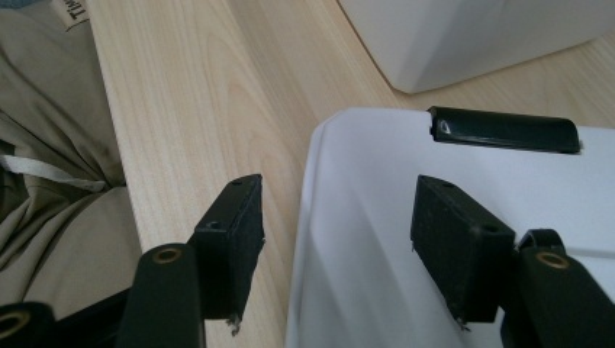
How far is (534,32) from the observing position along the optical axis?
0.549 ft

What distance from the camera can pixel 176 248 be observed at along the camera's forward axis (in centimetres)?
6.8

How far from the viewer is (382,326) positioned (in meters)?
0.120

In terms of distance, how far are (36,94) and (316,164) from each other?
0.946ft

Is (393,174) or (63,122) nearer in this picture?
(393,174)

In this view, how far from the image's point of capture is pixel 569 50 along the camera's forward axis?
0.681 feet

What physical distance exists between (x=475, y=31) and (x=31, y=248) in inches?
12.80

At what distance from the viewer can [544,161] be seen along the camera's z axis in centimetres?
15.0

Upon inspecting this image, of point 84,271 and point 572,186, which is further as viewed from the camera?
point 84,271

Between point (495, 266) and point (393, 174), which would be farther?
point (393, 174)

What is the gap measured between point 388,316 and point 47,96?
0.338 meters

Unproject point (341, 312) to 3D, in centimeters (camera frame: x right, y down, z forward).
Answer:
(1.4, 5.4, 12.2)

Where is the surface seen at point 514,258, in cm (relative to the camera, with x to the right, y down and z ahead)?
(4.6, 1.9, 6.9)

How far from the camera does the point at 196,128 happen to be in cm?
17.7

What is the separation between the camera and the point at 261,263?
152mm

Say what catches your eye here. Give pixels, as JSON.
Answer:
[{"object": "white lid", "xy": [406, 234]}]

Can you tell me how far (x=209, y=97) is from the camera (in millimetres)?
184

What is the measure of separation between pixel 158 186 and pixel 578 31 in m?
0.254
